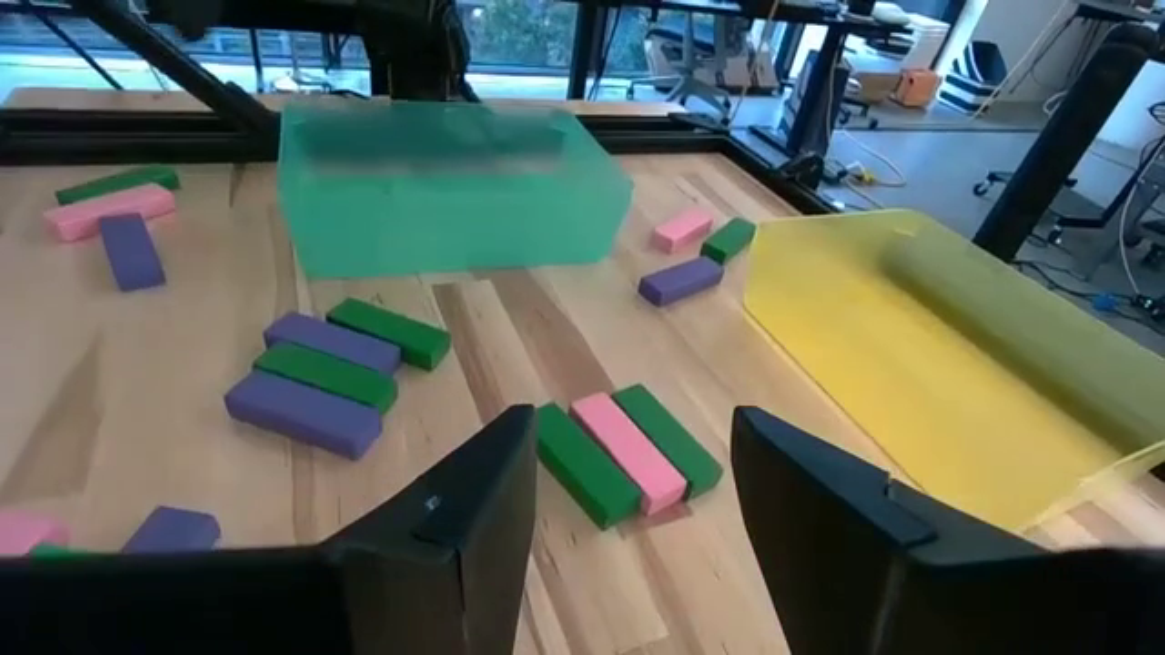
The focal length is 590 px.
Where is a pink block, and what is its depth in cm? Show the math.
Location: (596, 412)
Edge pixels: (590, 395), (671, 504)
Span in pixels = √((671 − 590)² + (504 − 395)²) = 136 px
Actual span ≈ 7.7 cm
Distance = focal length × actual span / span in pixels = 590 × 7.7 / 136 = 33.4 cm
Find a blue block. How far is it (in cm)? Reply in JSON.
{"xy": [135, 264], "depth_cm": 37.5}
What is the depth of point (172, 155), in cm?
50.4
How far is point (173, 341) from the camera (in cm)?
34.3
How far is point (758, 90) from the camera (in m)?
3.813
